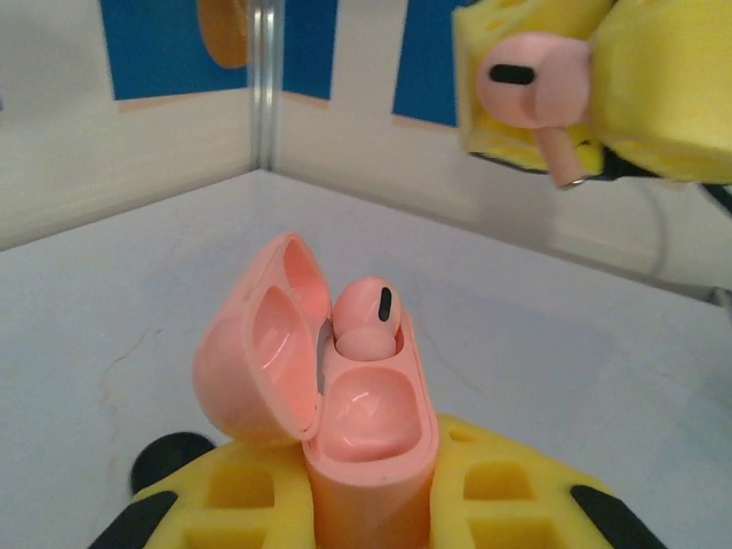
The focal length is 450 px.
The salmon-pink charging case at pixel 372,469 has a depth from the camera of 6cm.
The Euclidean distance from pixel 119,85 to the salmon-pink charging case at pixel 372,469 measures 64cm.
The picture puts pixel 631,207 at a depth of 60cm.
